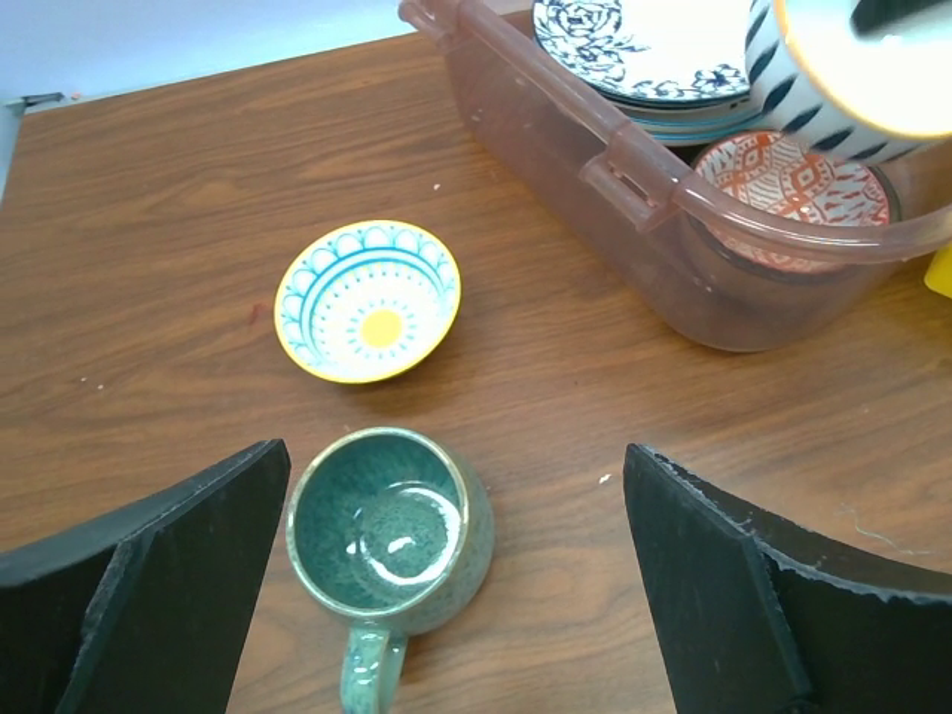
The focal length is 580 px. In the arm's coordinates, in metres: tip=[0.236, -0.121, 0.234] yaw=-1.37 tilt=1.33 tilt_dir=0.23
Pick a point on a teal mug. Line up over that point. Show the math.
Teal mug: pixel (390, 533)
Where the gripper would land: (507, 575)
Gap right in the image ≈ -0.070 m
Gap up in the image ≈ 0.024 m
Image right, in the arm's axes = (cos(yaw), sin(yaw)) = (cos(-1.37), sin(-1.37)) = (0.199, -0.980)
Image up, in the arm's axes = (-sin(yaw), cos(yaw)) = (0.980, 0.199)
Move = gap right × image right + gap up × image up = -0.070 × (0.199, -0.980) + 0.024 × (0.980, 0.199) = (0.010, 0.073) m
New position = tip + move = (0.236, -0.121) + (0.010, 0.073) = (0.246, -0.048) m
Length of the move = √(0.010² + 0.073²) = 0.074 m
Lined up already (within 0.02 m)? 0.074 ≥ 0.02, so no
